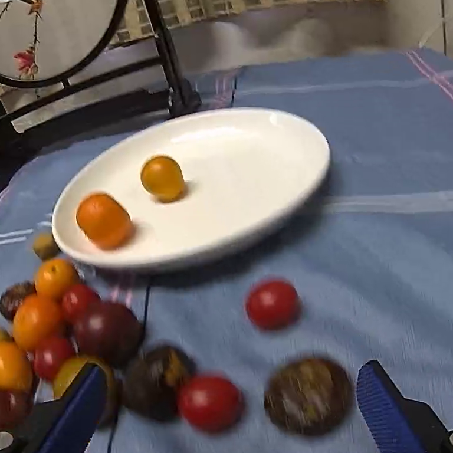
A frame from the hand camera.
Taking the glossy orange fruit at (101, 217) as reference, the white plate at (252, 166) appears on the right side in the photo.
In image terms, the vertical direction the white plate at (252, 166) must move to reach the red cherry tomato at (272, 305) is down.
In distance from the camera, the red cherry tomato at (272, 305) compared with the white plate at (252, 166) is closer.
